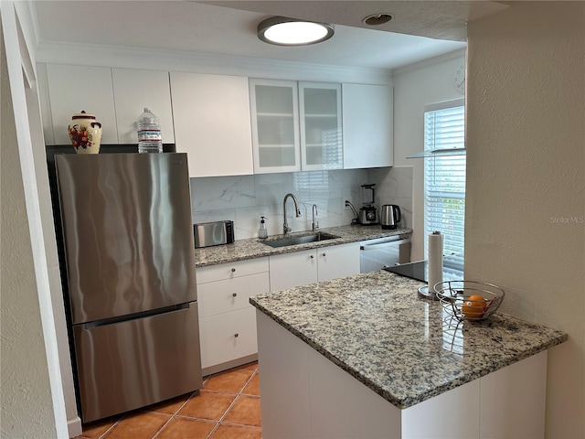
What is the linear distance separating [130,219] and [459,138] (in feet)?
8.05

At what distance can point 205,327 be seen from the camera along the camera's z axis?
2842mm

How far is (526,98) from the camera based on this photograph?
4.58ft

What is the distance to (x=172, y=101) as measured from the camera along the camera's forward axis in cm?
277

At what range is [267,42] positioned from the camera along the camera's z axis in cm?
246

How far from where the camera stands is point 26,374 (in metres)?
0.88

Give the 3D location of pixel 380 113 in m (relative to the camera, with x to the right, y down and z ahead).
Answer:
(0.81, -0.97, 3.71)

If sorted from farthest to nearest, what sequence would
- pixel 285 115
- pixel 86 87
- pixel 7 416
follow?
pixel 285 115 → pixel 86 87 → pixel 7 416

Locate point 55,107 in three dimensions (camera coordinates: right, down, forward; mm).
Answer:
(-1425, -673, 2434)

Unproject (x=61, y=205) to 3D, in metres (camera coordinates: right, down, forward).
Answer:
(-1.25, -0.08, 2.20)

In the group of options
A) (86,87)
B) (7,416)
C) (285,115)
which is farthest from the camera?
(285,115)

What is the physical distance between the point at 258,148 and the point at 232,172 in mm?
285

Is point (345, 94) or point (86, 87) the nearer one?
point (86, 87)

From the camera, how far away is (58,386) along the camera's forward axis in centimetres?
104

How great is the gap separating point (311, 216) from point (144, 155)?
6.01 feet

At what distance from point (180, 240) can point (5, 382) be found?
1.68 metres

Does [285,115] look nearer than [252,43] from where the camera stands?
No

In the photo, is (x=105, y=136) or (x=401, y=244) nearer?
(x=105, y=136)

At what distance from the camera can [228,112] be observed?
2977 millimetres

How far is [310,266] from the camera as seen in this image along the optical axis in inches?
125

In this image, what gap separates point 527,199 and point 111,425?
257 cm

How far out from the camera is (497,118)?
4.91 feet

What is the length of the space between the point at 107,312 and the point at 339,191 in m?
2.37
